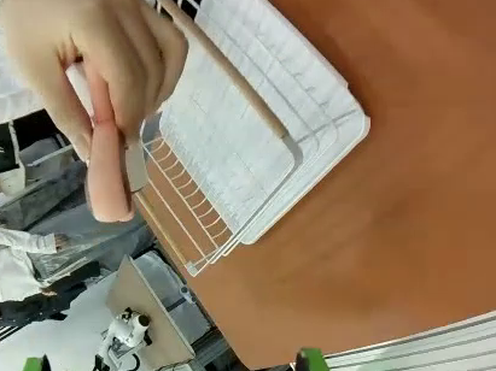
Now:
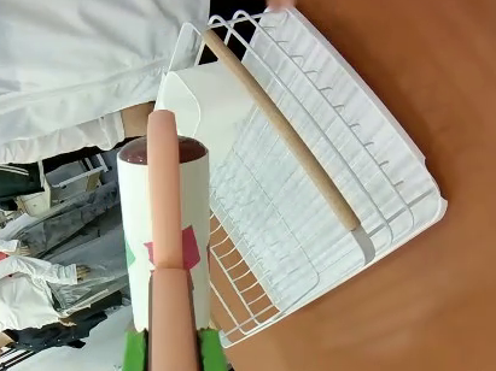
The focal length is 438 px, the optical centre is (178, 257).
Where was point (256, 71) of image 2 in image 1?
[208, 29]
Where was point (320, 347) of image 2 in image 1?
[281, 274]
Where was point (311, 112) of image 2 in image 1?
[254, 59]
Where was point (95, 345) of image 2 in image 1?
[78, 316]
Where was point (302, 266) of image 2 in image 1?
[257, 198]
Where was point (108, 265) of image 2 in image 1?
[84, 233]
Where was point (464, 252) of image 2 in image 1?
[390, 163]
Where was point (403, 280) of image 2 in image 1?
[344, 196]
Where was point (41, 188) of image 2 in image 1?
[16, 165]
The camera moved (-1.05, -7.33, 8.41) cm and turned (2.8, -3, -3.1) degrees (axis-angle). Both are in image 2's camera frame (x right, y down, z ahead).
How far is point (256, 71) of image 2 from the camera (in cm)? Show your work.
Same point in image 1: (208, 29)
Lens distortion: too large to triangulate
Estimated depth ≈ 55.8 cm
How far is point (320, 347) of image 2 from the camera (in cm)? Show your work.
Same point in image 1: (281, 274)
Lens distortion: too large to triangulate
Estimated depth ≈ 72.2 cm
